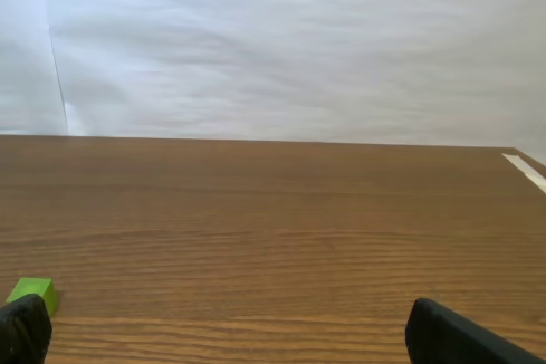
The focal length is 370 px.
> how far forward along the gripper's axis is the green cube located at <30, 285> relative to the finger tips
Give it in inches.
roughly 6.2 in
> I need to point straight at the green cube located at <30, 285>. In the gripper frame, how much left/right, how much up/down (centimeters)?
16.5 cm left and 12.7 cm down
